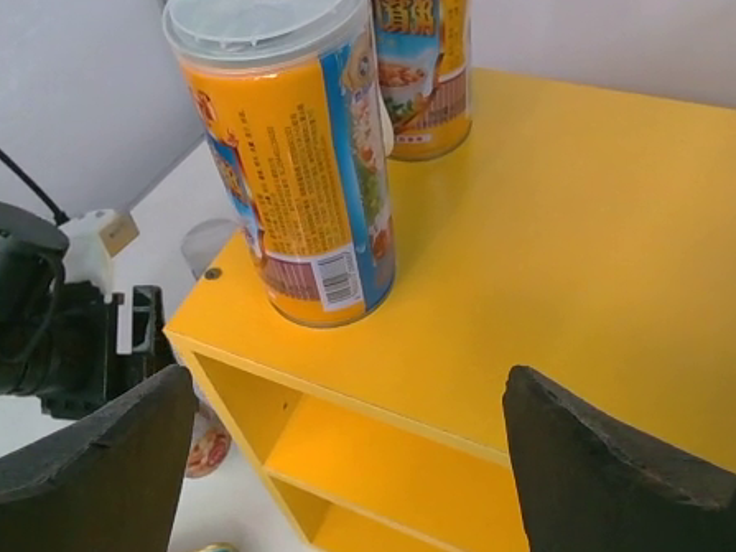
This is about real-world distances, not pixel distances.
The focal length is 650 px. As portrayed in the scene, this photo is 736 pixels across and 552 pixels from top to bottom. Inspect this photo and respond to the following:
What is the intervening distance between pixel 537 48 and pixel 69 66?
56.2 centimetres

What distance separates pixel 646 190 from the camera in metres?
0.327

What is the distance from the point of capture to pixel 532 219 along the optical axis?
0.324 m

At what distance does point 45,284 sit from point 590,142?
325 mm

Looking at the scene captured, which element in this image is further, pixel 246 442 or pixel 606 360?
pixel 246 442

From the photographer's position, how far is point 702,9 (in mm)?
566

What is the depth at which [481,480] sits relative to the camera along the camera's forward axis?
40.1 centimetres

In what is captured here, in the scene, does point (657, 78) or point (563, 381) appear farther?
point (657, 78)

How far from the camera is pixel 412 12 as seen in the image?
29.3 centimetres

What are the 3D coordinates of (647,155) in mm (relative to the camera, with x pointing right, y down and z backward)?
(147, -63, -342)

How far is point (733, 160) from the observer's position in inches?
13.11

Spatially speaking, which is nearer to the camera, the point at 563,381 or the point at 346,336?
the point at 563,381

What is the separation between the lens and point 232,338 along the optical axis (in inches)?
11.77

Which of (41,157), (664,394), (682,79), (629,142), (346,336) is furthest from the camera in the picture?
(41,157)

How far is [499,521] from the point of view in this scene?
38.3 cm

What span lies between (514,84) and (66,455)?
36.0 centimetres

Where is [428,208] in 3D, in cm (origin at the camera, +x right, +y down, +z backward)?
(3.1, -3.5, -33.6)

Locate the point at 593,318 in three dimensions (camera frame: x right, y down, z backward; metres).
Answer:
(0.099, 0.019, -0.283)

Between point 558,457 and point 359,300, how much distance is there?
0.181 metres

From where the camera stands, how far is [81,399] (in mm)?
453

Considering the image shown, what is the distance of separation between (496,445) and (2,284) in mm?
287

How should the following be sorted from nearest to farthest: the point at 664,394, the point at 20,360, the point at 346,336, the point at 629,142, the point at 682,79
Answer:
the point at 664,394, the point at 346,336, the point at 629,142, the point at 20,360, the point at 682,79
